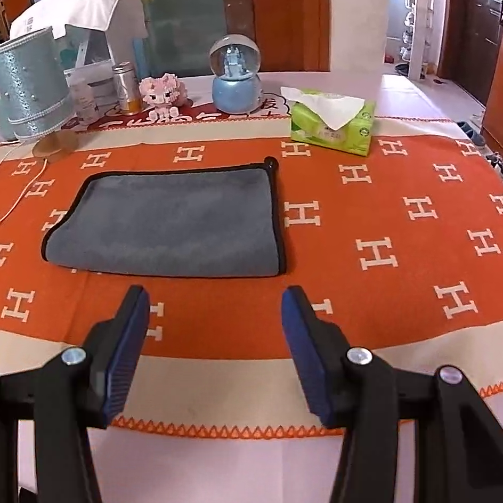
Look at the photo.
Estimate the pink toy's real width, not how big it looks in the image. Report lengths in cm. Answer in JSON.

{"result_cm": 8.7}

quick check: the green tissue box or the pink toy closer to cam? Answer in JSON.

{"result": "green tissue box"}

